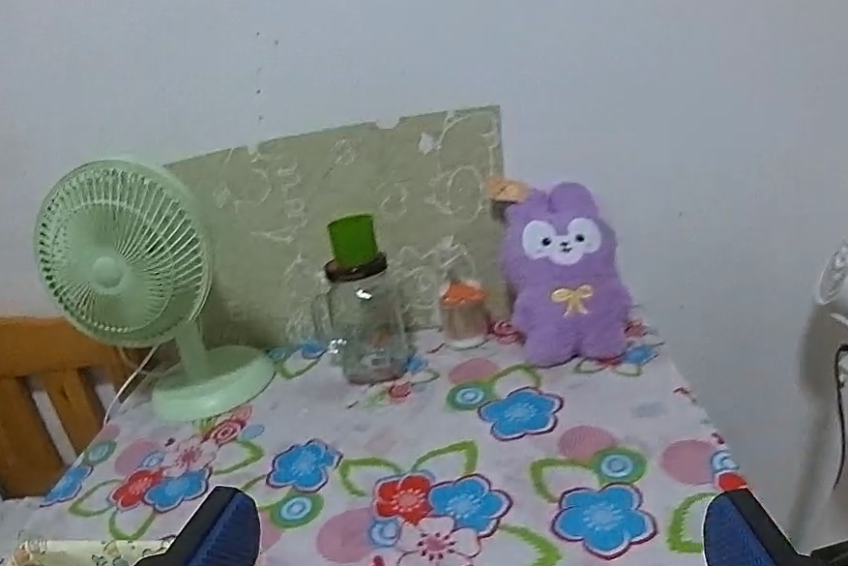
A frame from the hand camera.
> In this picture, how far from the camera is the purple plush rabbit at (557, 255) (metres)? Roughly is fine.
Approx. 0.67 metres
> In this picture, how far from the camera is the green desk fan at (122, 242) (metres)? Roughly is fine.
Approx. 0.52 metres
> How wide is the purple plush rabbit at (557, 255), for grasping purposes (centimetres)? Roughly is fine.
Approx. 12 centimetres
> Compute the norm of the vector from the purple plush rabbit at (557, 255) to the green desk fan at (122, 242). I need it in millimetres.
Approx. 475 millimetres
